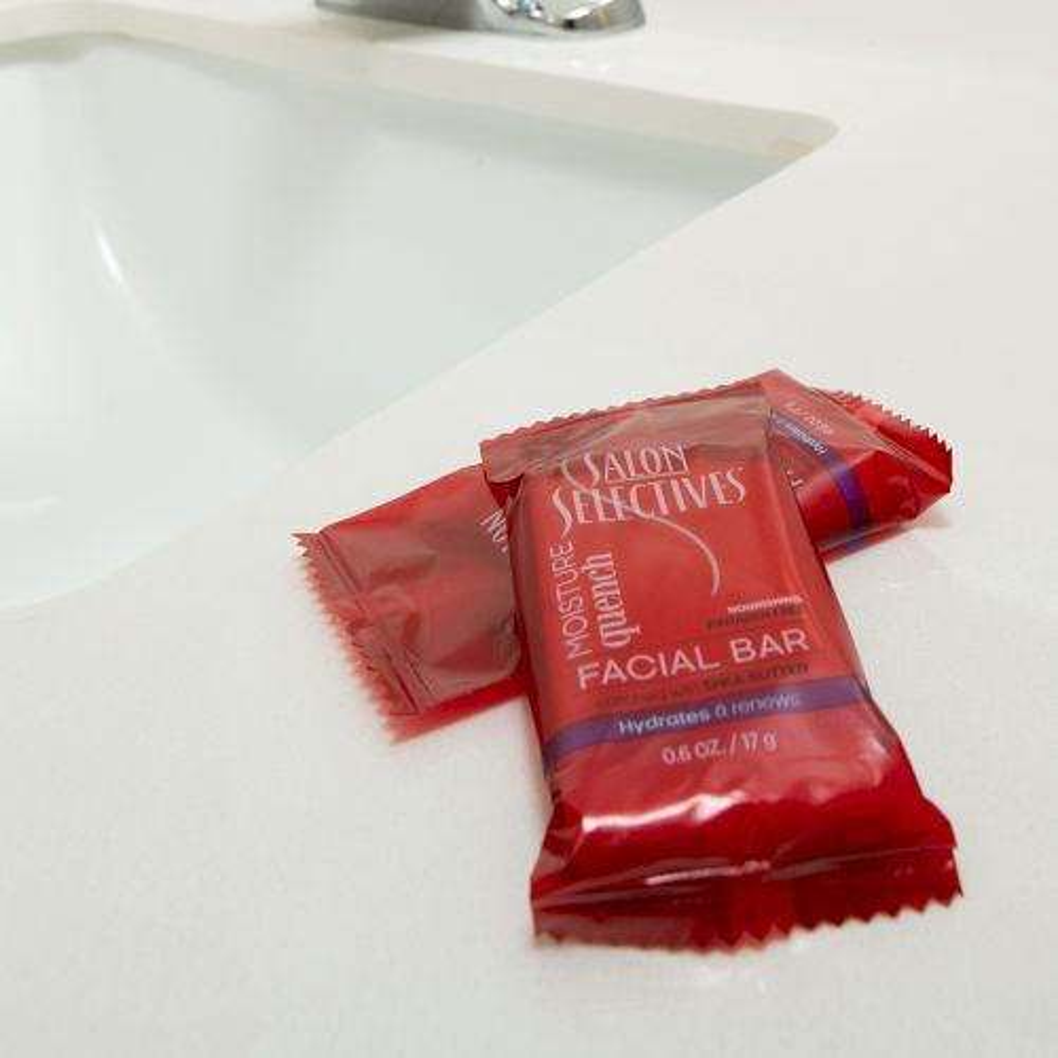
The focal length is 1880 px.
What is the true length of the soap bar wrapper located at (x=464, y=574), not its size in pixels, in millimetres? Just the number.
93
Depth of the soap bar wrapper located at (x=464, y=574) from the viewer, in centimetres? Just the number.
28.1
